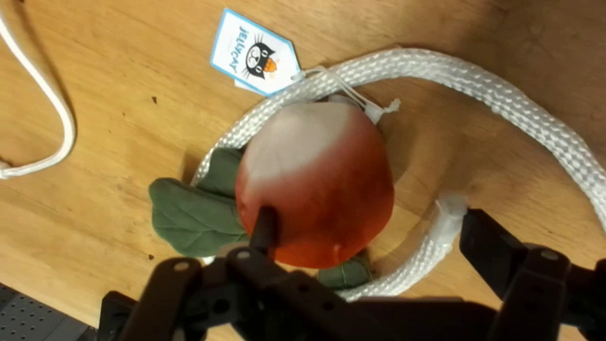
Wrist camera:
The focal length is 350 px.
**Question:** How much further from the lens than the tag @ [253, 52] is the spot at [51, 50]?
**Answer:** 30 mm

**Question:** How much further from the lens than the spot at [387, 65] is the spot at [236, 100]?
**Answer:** 34 mm

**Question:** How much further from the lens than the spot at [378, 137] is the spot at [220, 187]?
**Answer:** 39 mm

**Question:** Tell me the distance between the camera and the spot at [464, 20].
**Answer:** 160 mm

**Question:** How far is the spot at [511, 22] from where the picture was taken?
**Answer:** 156 mm

